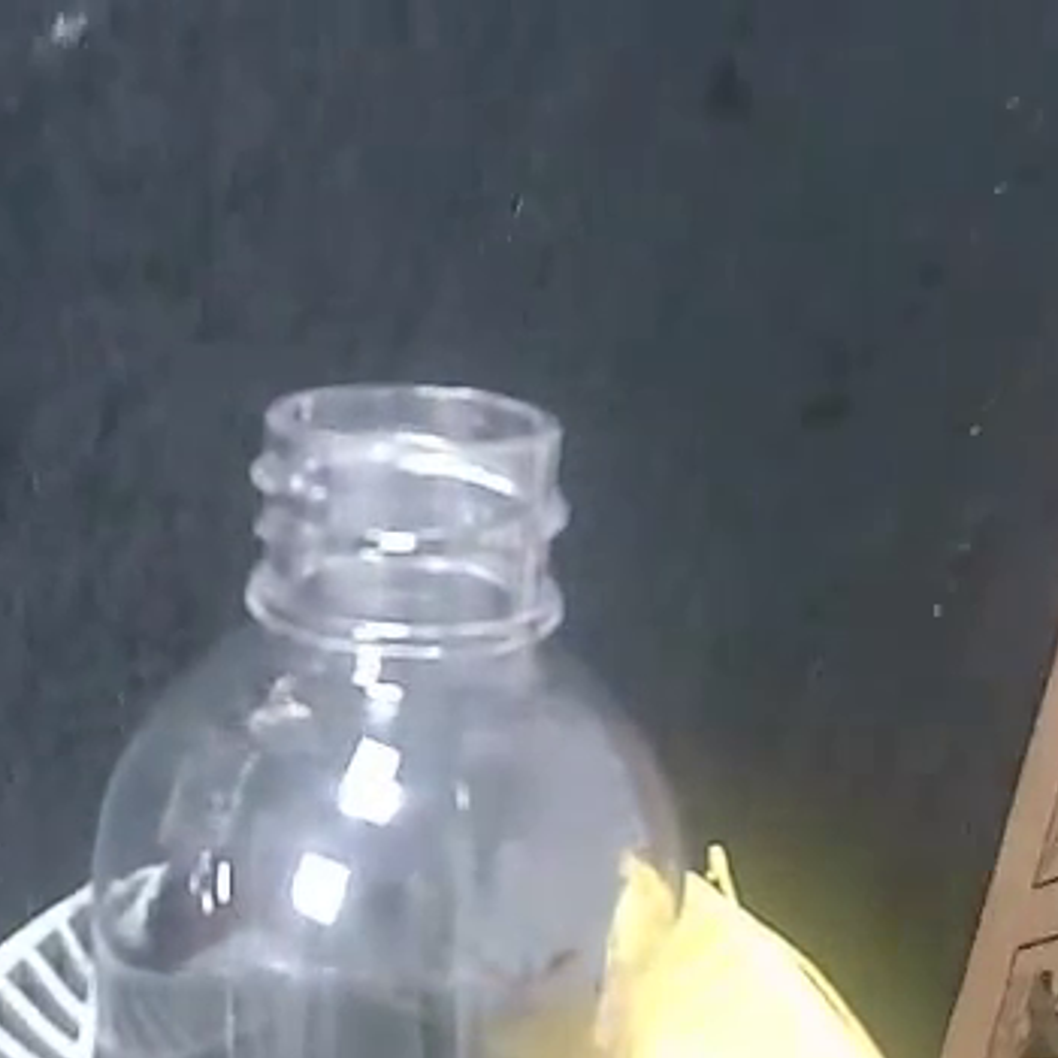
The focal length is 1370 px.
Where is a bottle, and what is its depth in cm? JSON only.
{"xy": [376, 823], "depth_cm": 9.9}
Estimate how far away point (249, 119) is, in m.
0.252
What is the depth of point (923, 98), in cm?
26.0
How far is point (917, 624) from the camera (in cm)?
22.5
